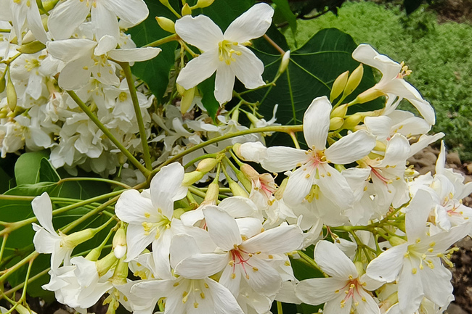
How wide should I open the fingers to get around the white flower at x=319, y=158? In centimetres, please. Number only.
4.3
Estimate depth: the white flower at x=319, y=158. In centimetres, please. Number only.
28.9
